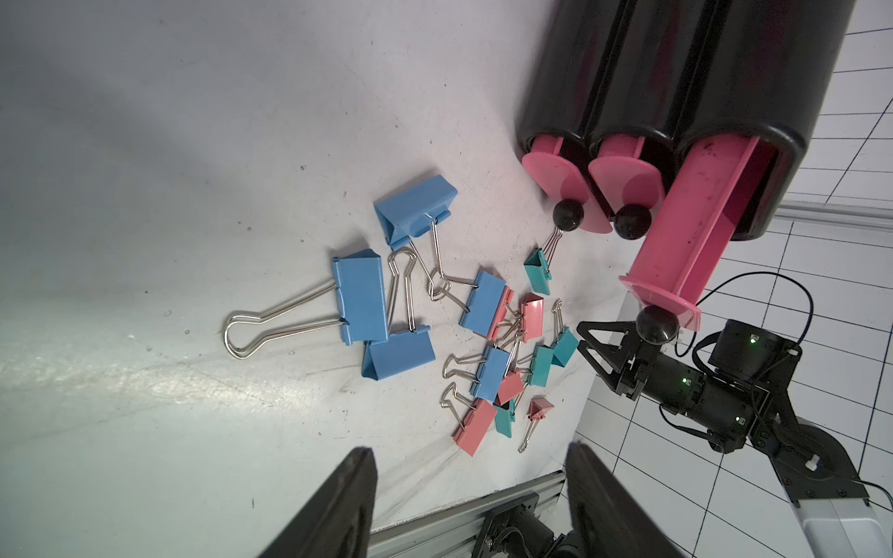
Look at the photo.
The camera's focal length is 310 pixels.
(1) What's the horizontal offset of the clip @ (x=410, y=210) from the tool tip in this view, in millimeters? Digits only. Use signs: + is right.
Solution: -29
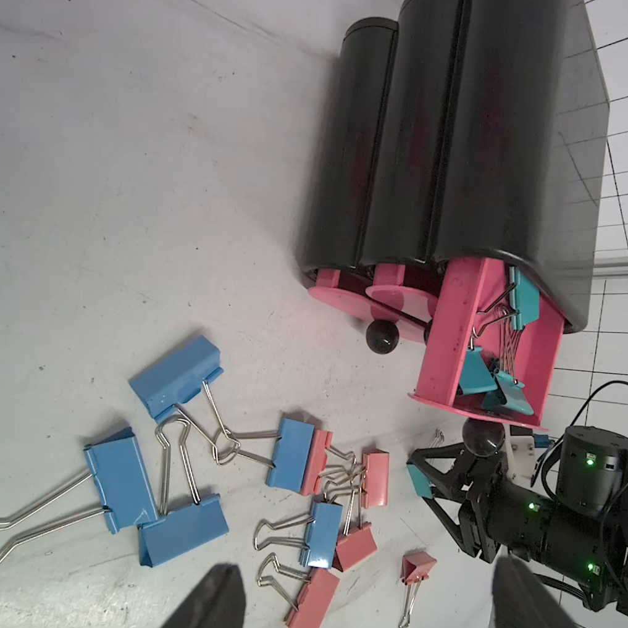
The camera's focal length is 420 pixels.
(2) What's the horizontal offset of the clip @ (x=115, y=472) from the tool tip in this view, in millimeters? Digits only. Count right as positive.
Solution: -133
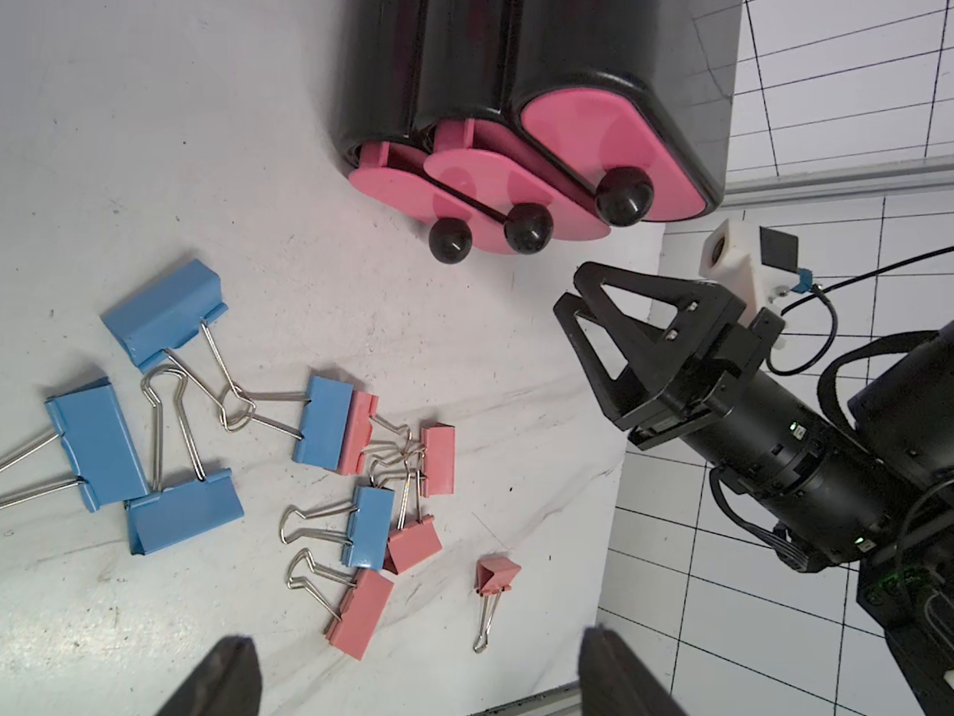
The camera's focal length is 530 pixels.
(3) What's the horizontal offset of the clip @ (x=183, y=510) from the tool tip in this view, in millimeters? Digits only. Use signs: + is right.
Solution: -107
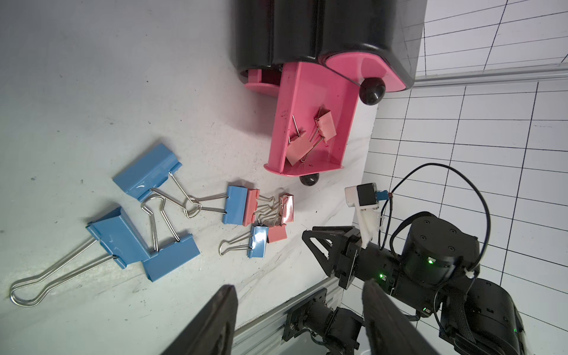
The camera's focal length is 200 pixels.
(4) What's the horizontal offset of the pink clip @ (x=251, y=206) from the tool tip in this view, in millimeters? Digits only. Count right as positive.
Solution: -62
